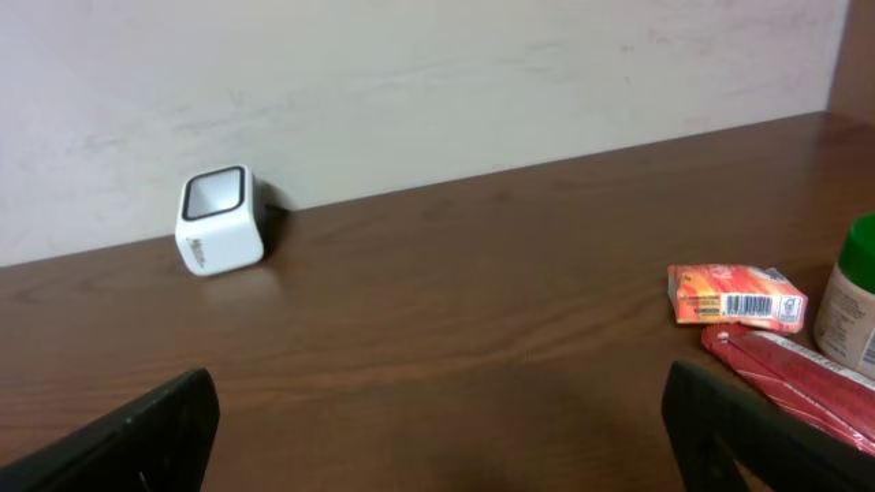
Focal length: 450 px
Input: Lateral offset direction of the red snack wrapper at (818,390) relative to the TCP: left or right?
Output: right
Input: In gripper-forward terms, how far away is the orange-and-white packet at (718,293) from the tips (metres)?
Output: 0.181m
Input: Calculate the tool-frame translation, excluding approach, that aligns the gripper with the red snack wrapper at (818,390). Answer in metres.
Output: right by 0.207m, down by 0.099m
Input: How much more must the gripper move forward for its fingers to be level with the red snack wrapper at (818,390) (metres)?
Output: 0.113m
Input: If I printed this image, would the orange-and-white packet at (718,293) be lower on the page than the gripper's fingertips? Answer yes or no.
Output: no
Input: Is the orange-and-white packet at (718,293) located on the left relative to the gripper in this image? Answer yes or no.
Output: no
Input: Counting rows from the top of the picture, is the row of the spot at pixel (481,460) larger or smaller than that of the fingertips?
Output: larger
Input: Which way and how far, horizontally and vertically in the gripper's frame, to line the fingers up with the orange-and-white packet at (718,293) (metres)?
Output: right by 0.187m, down by 0.079m
